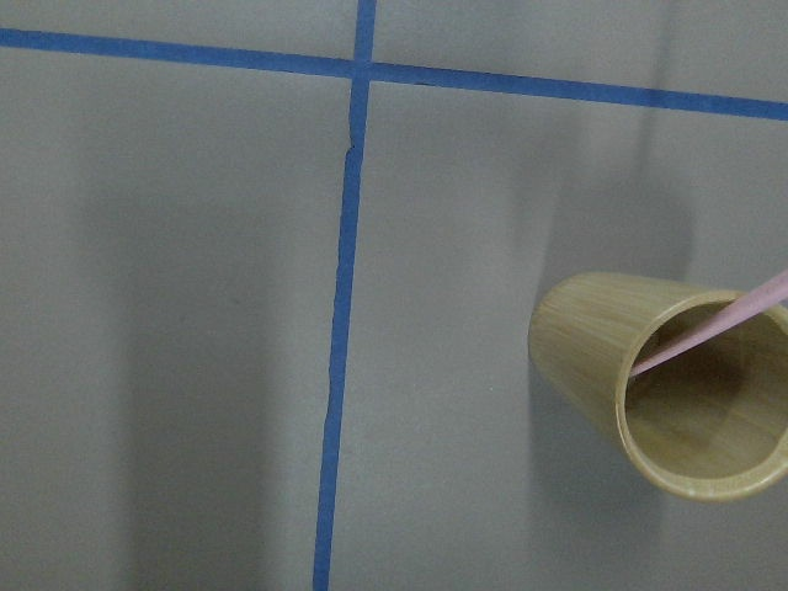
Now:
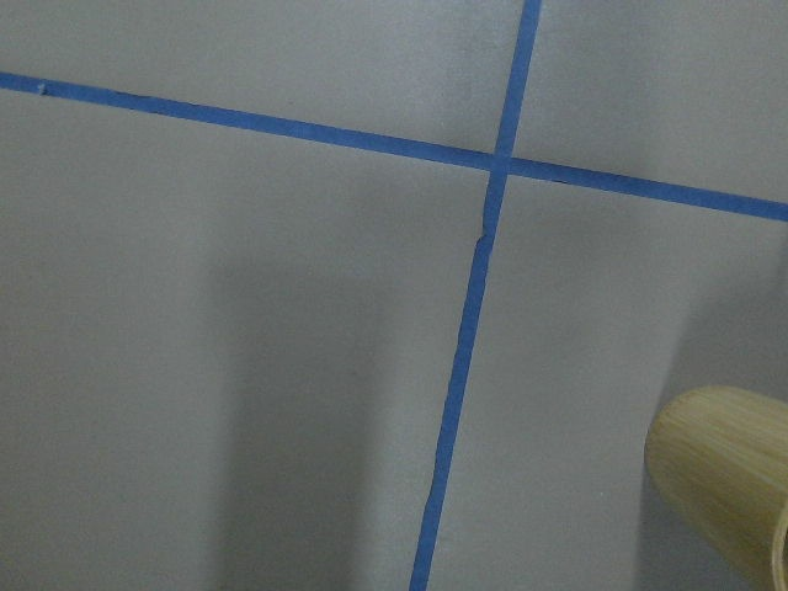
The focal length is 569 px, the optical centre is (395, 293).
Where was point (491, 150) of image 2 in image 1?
[351, 56]
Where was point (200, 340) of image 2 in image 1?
[70, 285]
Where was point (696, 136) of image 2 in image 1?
[551, 26]
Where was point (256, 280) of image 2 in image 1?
[121, 215]
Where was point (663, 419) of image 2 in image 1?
[540, 309]
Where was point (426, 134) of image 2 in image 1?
[281, 44]
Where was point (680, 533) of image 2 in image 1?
[566, 415]
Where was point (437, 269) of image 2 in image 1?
[309, 185]
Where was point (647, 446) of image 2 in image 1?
[529, 337]
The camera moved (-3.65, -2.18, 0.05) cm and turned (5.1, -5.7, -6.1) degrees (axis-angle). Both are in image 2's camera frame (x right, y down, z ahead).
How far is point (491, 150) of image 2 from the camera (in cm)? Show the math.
Same point in image 1: (351, 56)
Lens distortion: small
With the camera's turn undone = (351, 56) rotated by (-5.1, 5.7, 6.1) degrees = (430, 113)
Disparity in x = 430 - 491 = -61 px
Pixels from centre = 430 - 395 = 35 px
Depth = (focal length * move right - pixels from centre * move ahead) / disparity = (569 * (-3.65) - 35 * 0.05) / (-61) = (-2076.85 - 1.75) / (-61) = -2078.6 / (-61) = 34.1 cm
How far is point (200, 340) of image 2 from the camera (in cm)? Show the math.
Same point in image 1: (70, 285)
Lens distortion: small
With the camera's turn undone = (70, 285) rotated by (-5.1, 5.7, 6.1) degrees = (141, 305)
Disparity in x = 141 - 200 = -59 px
Pixels from centre = 141 - 395 = -254 px
Depth = (focal length * move right - pixels from centre * move ahead) / disparity = (569 * (-3.65) - (-254) * 0.05) / (-59) = (-2076.85 - (-12.7)) / (-59) = -2064.15 / (-59) = 35.0 cm
